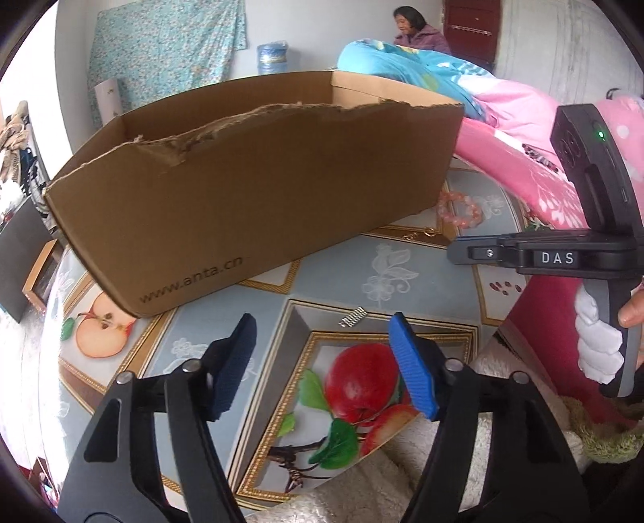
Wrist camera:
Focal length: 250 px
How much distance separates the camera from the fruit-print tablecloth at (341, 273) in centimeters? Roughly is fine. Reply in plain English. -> The fruit-print tablecloth at (341, 273) is at a depth of 18 centimeters.
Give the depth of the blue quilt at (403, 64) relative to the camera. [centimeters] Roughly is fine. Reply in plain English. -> The distance from the camera to the blue quilt at (403, 64) is 43 centimeters.
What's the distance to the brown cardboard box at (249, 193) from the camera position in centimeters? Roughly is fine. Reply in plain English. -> The brown cardboard box at (249, 193) has a depth from the camera of 13 centimeters.
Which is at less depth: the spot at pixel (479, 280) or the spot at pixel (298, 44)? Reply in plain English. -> For the spot at pixel (479, 280) versus the spot at pixel (298, 44), closer to the camera is the spot at pixel (479, 280).
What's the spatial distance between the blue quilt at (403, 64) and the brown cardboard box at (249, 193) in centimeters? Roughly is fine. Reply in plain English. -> The actual distance between the blue quilt at (403, 64) and the brown cardboard box at (249, 193) is close to 56 centimeters.
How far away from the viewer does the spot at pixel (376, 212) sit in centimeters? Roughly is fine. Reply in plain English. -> The spot at pixel (376, 212) has a depth from the camera of 20 centimeters.
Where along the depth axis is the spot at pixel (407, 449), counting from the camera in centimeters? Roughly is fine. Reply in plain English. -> The camera depth at the spot at pixel (407, 449) is 10 centimeters.
